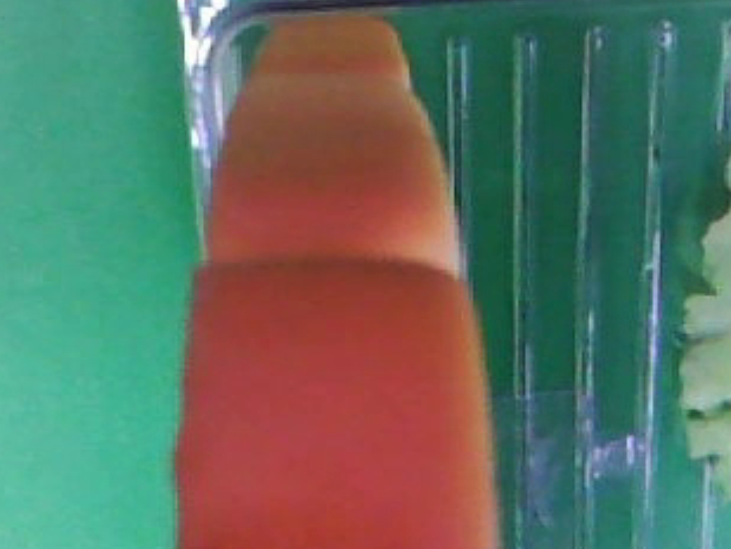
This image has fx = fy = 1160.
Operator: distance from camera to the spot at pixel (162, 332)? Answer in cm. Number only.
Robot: 20.3
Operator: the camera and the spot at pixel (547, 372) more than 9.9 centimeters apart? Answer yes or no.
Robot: yes
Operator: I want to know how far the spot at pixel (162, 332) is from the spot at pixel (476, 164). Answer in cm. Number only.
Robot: 6.2
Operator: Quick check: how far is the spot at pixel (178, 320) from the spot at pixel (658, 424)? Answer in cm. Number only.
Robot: 8.9
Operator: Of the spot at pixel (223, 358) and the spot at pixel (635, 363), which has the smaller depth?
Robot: spot at pixel (223, 358)
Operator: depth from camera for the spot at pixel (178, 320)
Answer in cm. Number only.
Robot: 20.3
